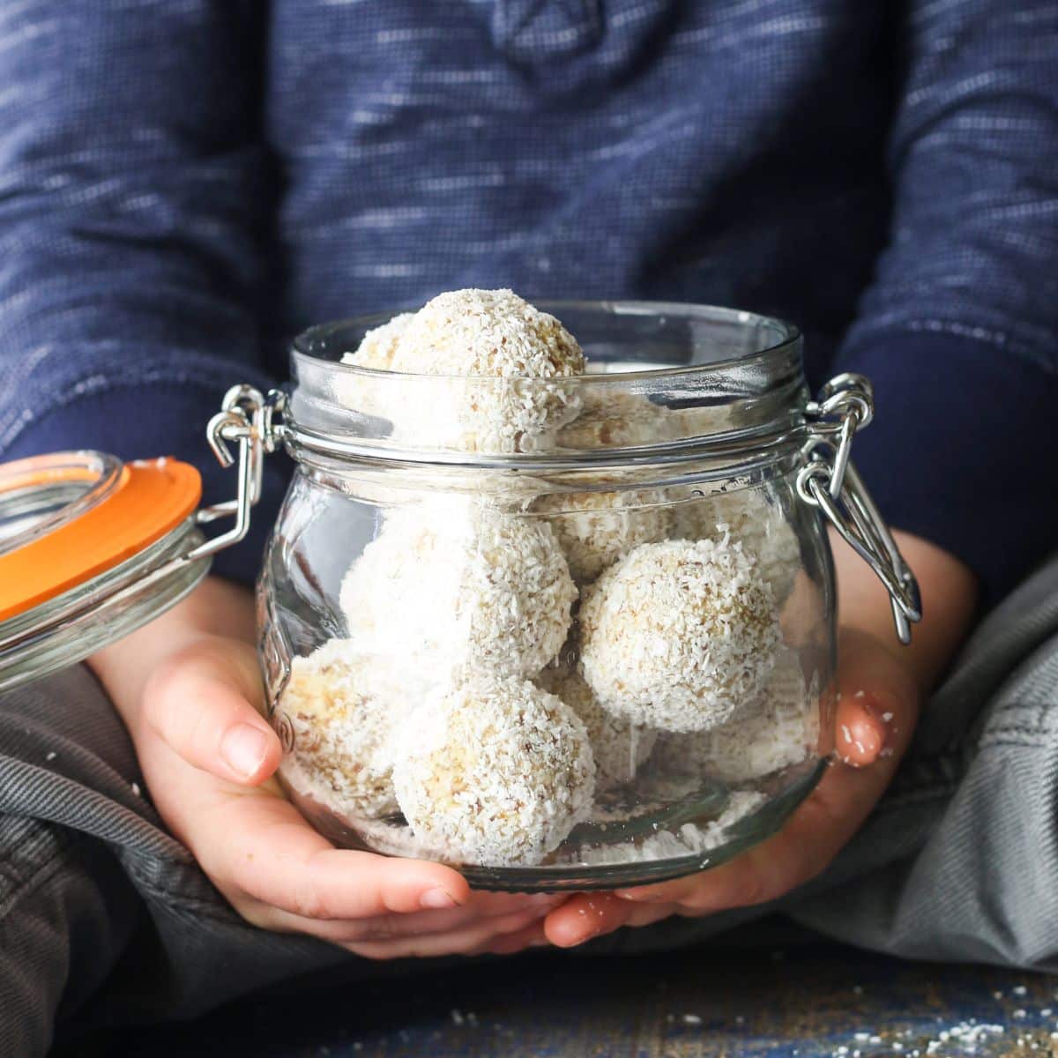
> Estimate the distance between the camera and the metal wire clasp at pixel 852,493. Use mm. Roughly is fine. Tell me briefly.
About 367 mm from the camera.
> Depth of the coconut ball at pixel 462,588 from the viewer, in mm? Roughly is fine. Tell me briefly.
About 325 mm.
> Nearer to camera: the glass jar at pixel 565,599, or pixel 779,875? Reply in plain English.
The glass jar at pixel 565,599, by the look of it.
> Report the depth difference of pixel 675,316 with respect to pixel 390,501. Use mm. Roughly is fine. Tell me briefly.
Approximately 60 mm.
> dist the glass jar at pixel 565,599 to the metal wire clasp at pixel 852,493, in mm? Roughly is fine. Tell me briefly.
roughly 69 mm
> From the camera, how far is pixel 339,644, in mm? Roughly is fine. Tell me briefly.
349 mm or so.
> Distance, pixel 779,875 to the coconut ball at pixel 462,588, in mm? Roughly is fine. Tell me briefly.
Best guess: 107 mm.
